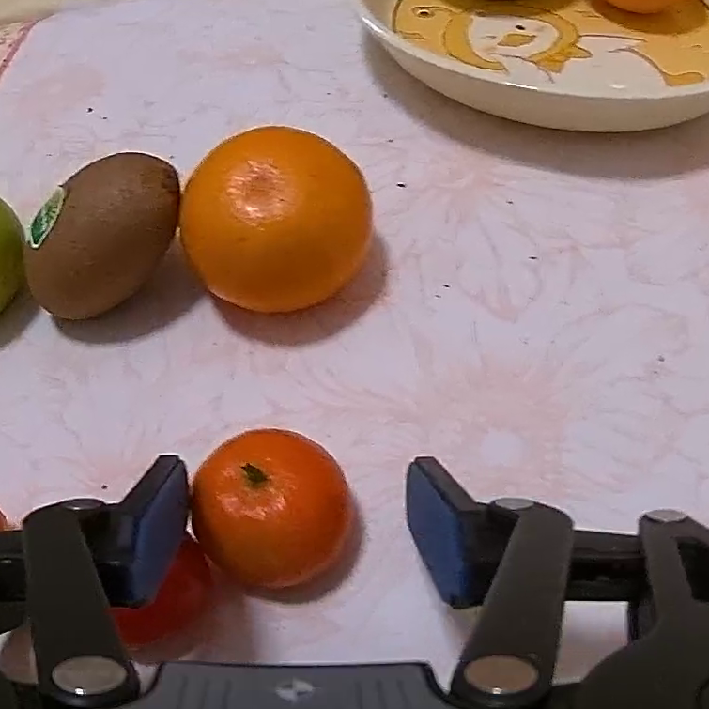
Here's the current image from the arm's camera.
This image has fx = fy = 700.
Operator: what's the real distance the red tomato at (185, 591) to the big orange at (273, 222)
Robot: 4.0 inches
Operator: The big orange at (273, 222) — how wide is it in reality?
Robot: 2.2 inches
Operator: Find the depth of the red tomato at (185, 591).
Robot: 5.9 inches
